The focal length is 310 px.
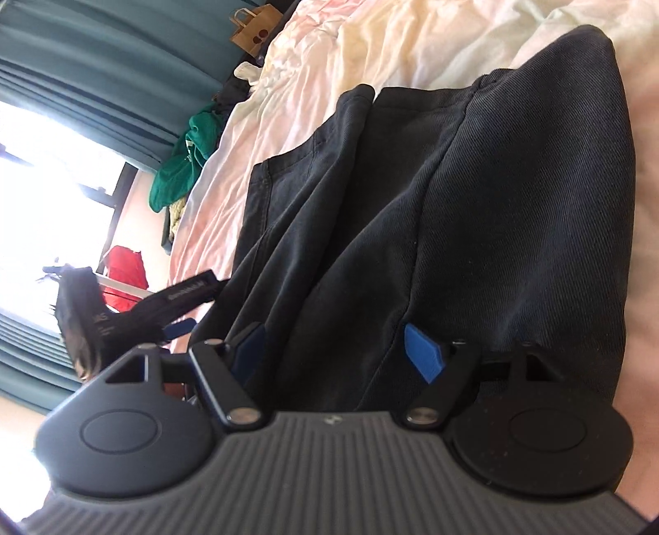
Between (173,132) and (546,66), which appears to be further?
(173,132)

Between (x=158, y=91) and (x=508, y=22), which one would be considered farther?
(x=158, y=91)

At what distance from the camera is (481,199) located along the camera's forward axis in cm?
13.4

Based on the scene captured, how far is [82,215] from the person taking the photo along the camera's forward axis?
142.7 centimetres

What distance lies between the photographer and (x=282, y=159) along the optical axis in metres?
0.365

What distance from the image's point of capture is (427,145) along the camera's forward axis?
0.661 ft

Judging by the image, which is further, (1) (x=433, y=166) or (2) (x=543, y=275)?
(1) (x=433, y=166)

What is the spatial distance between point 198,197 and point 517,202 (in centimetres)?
60.3

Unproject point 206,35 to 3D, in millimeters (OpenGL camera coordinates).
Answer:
(-754, 1290, -1335)

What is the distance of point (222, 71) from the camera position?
1.456 metres

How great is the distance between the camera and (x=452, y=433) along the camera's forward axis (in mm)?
51

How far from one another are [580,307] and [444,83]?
21.5 centimetres

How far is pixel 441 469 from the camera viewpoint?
0.043m

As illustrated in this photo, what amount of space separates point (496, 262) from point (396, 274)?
54mm

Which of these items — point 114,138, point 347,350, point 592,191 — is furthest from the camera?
point 114,138

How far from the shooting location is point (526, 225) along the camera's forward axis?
12.1cm

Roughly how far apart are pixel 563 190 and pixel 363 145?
17.0 cm

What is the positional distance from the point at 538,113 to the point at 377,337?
149mm

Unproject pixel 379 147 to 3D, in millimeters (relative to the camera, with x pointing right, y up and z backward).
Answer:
(35, 87, -233)

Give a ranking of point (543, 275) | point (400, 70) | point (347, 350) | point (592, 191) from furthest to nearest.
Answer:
point (400, 70) → point (347, 350) → point (543, 275) → point (592, 191)

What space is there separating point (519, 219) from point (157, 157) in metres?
1.744

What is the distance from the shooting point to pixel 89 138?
3.770 ft

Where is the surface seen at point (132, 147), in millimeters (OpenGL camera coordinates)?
(-1095, 587, -1313)
